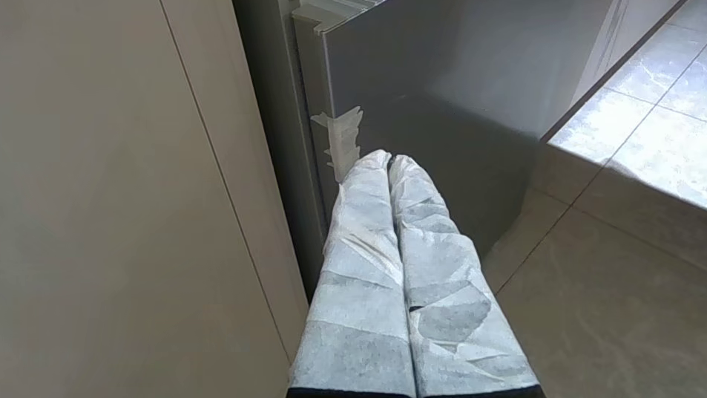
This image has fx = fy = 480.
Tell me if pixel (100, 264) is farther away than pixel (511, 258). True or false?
false
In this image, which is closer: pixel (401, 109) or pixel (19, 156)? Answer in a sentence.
Pixel (19, 156) is nearer.
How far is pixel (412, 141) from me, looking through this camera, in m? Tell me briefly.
About 0.669 meters from the camera.
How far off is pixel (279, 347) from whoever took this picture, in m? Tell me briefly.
0.848 meters.
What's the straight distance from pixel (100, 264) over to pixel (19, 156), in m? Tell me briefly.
Approximately 0.162 meters.
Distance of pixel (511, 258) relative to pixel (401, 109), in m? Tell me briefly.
roughly 0.728 meters
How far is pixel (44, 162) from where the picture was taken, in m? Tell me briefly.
Looks like 0.438 meters.
